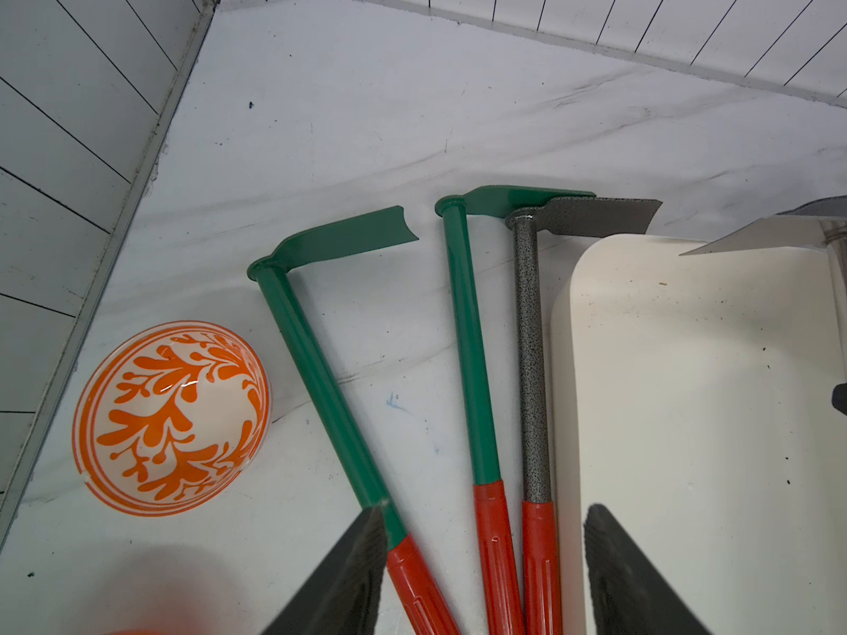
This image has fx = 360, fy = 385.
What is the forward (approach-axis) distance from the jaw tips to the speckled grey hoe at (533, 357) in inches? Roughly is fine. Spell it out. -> eight inches
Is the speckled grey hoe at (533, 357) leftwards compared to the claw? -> no
